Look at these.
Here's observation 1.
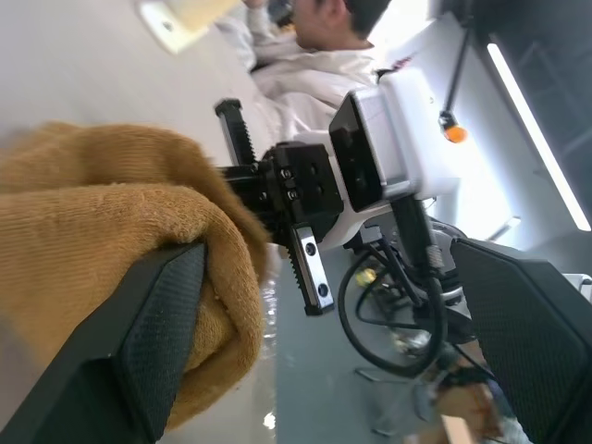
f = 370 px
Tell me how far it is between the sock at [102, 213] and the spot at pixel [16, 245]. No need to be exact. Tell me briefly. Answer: Straight line: 0.02 m.
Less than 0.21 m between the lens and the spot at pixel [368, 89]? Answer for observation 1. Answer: yes
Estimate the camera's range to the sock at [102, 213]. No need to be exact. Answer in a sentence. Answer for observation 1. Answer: It's roughly 0.08 m from the lens.
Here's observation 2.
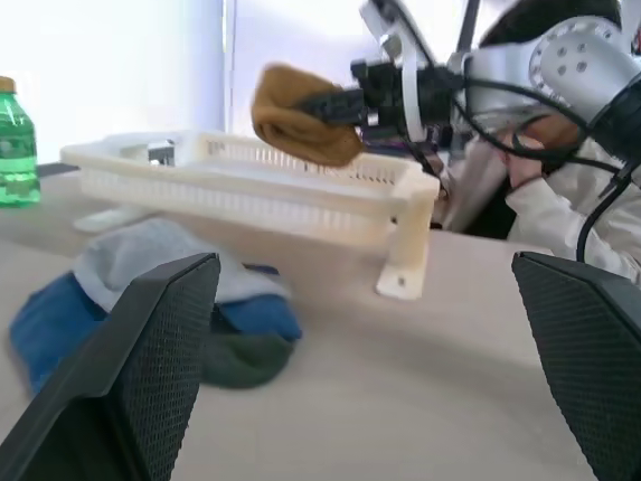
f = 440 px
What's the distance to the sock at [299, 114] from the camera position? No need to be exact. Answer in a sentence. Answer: That's 0.35 m.
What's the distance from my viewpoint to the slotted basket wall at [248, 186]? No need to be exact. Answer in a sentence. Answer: The slotted basket wall at [248, 186] sits about 0.38 m away.
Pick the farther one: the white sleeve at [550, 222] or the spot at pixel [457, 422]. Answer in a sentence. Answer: The white sleeve at [550, 222] is the more distant one.
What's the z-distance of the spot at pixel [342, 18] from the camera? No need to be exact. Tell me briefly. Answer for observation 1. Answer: Approximately 0.87 m.
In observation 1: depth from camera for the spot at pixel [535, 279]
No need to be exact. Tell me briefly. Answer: About 0.07 m.
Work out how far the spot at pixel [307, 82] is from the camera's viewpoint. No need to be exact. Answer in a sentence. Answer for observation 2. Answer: The depth is 0.35 m.
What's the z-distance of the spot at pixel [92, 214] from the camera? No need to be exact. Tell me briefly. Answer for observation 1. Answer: 0.08 m or so.
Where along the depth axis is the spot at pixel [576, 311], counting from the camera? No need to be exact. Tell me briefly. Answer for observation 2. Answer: 0.08 m.
